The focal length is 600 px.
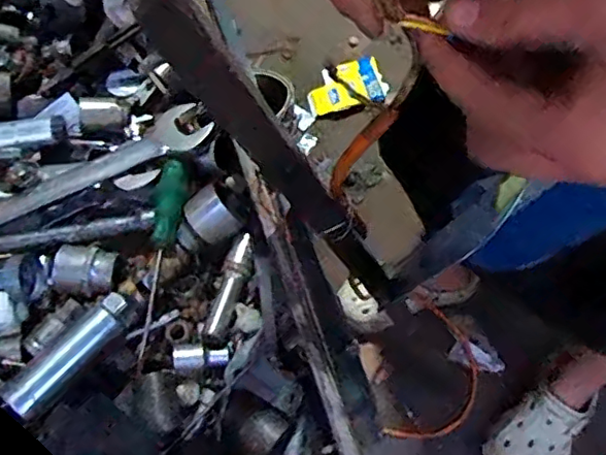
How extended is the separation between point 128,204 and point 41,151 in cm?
7.7

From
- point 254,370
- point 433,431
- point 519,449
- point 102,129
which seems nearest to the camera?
point 254,370

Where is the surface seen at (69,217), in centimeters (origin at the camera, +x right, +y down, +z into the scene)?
(-17.5, -0.8, 44.9)

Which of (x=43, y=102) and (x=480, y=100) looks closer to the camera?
(x=480, y=100)

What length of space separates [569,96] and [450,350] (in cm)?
93.0

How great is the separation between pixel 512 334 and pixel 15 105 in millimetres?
896

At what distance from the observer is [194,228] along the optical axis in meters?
0.423

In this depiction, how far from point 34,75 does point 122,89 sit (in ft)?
0.239

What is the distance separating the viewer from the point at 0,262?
1.378ft

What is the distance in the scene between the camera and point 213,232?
0.426 m

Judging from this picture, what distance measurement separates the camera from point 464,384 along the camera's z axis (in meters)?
1.070

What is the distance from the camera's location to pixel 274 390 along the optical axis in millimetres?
387

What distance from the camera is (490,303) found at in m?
1.093

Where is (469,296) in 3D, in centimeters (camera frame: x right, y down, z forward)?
(30.4, 12.6, 109.7)

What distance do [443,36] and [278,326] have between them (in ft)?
0.766

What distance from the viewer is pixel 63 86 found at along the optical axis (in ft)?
1.581

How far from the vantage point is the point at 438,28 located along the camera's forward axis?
0.233 m

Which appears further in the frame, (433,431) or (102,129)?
(433,431)

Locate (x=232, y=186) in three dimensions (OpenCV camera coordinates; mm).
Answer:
(-52, -31, 445)

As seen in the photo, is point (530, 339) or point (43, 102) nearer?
point (43, 102)

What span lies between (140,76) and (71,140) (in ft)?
0.265

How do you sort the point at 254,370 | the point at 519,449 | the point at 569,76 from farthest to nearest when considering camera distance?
the point at 519,449 > the point at 254,370 > the point at 569,76

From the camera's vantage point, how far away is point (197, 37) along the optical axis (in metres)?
0.507
